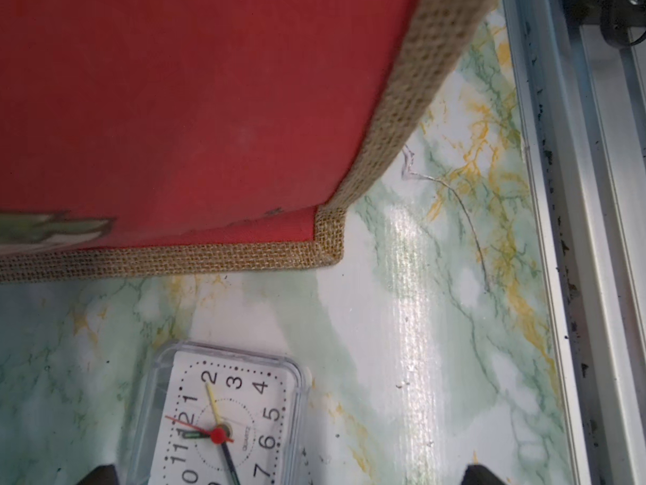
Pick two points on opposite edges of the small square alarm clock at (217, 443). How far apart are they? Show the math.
Real span ≈ 5.9 cm
Edges: (135, 430), (296, 456)
Span in the image = √((296 − 135)² + (456 − 430)²) = 163 px
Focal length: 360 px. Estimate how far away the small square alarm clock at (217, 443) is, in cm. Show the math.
Distance = focal length × real span / span in the image = 360 × 5.9 / 163 = 13.0 cm
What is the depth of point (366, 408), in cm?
15.7
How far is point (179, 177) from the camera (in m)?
0.079
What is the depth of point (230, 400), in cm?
13.2
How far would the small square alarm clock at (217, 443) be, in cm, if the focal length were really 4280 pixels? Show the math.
Distance = focal length × real span / span in the image = 4280 × 5.9 / 163 = 154.9 cm
